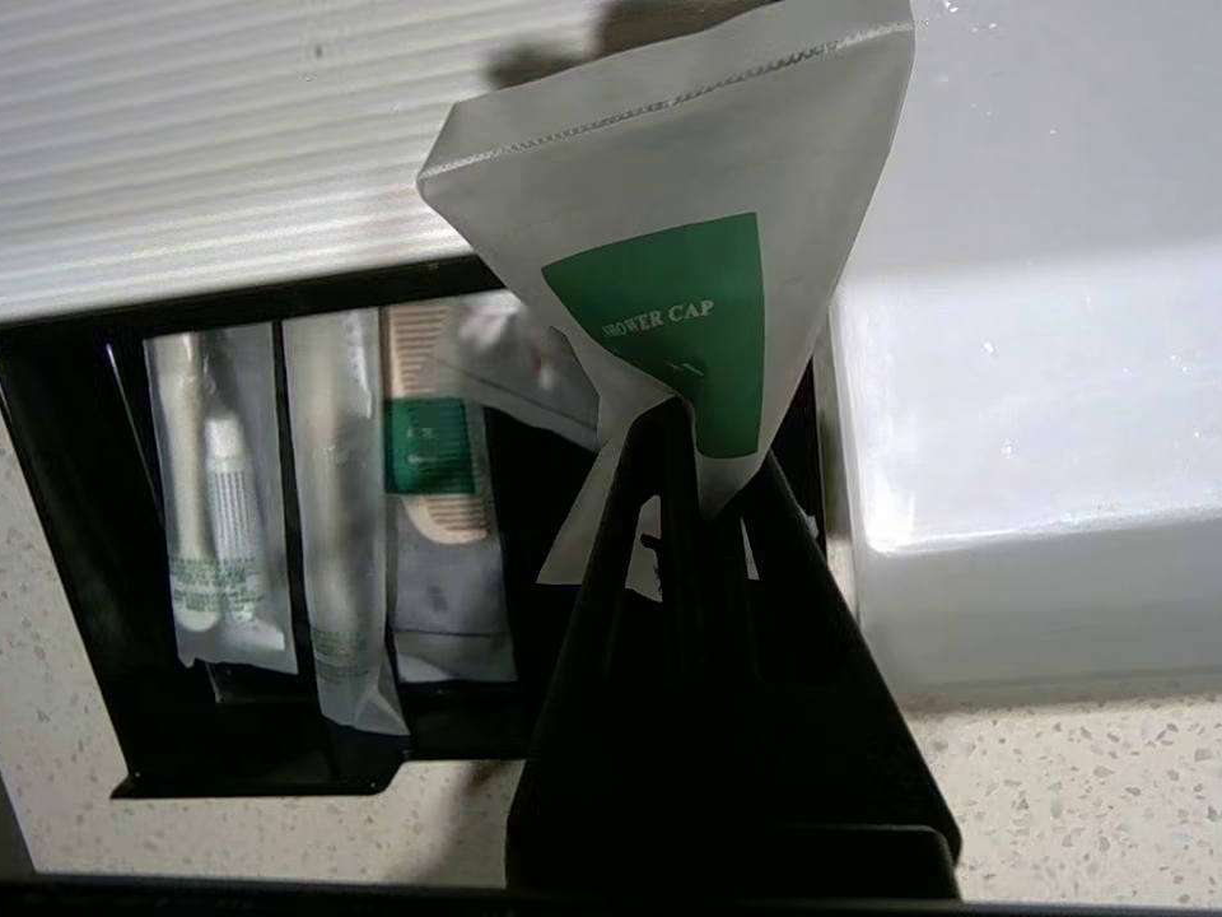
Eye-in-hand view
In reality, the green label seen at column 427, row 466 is 0.9 inches wide.
